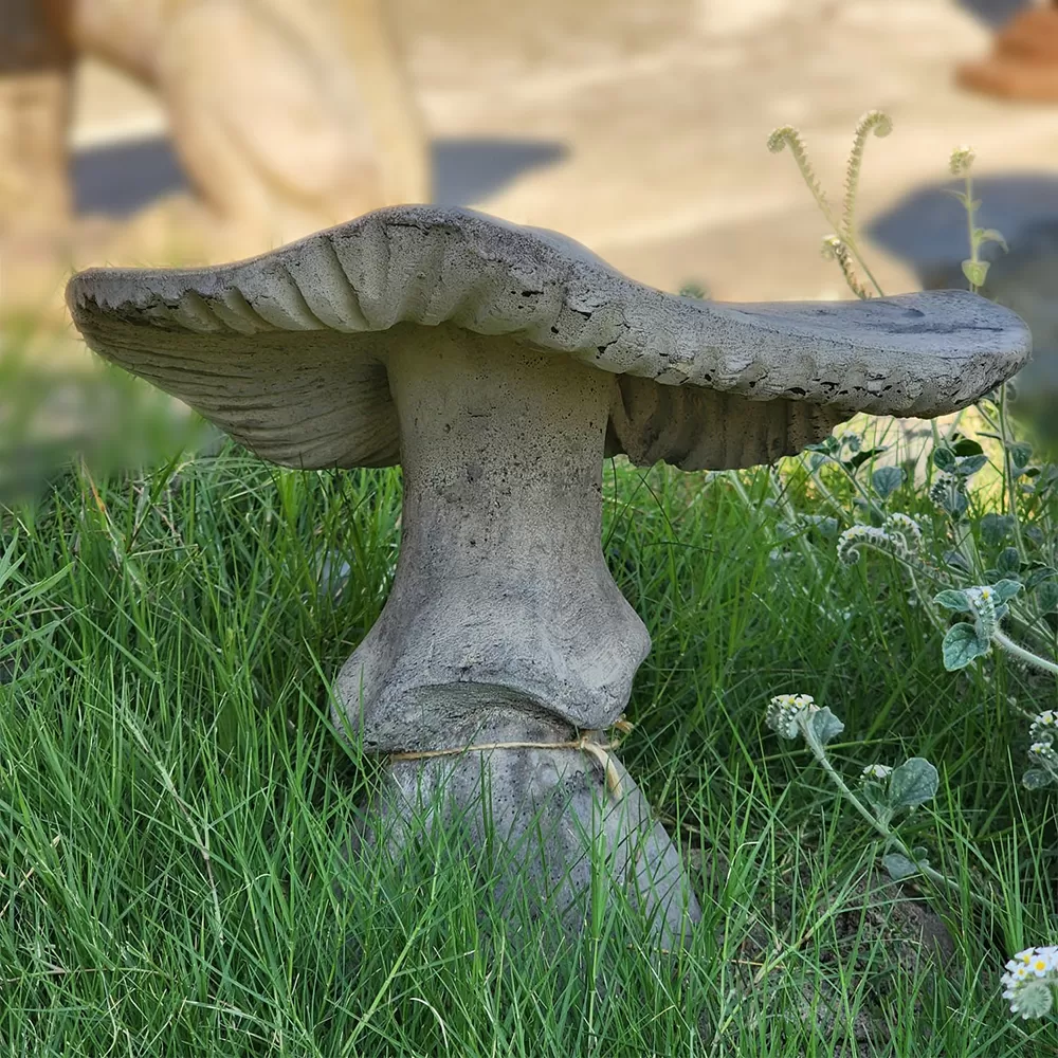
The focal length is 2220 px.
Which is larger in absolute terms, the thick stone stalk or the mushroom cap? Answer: the mushroom cap
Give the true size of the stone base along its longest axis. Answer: 15.7 cm
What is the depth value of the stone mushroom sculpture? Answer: 102.7 cm
